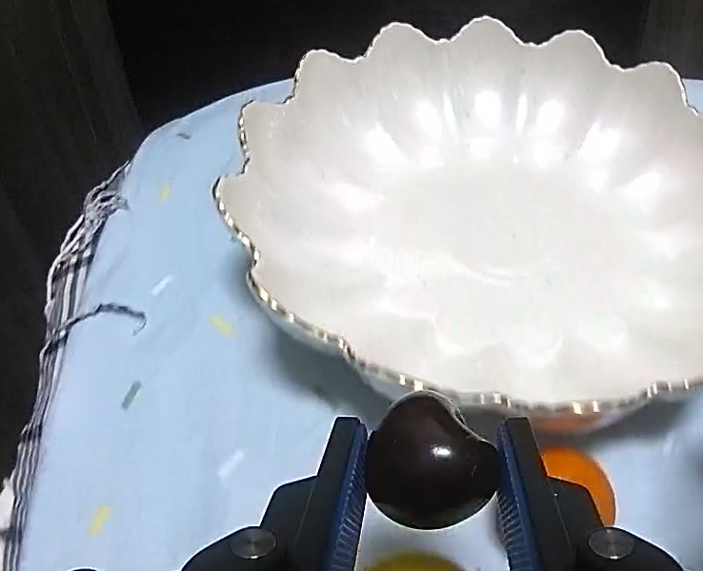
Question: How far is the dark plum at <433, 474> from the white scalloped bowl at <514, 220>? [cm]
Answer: around 23.0 cm

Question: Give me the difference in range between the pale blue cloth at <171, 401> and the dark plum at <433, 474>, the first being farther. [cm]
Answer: around 15.1 cm

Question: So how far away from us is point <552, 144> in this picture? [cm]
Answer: around 34.7 cm

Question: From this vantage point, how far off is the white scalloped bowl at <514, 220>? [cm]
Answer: around 31.3 cm

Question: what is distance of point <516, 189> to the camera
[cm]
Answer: around 32.9 cm

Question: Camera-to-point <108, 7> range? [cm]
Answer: around 55.5 cm

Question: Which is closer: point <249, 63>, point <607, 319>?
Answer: point <607, 319>

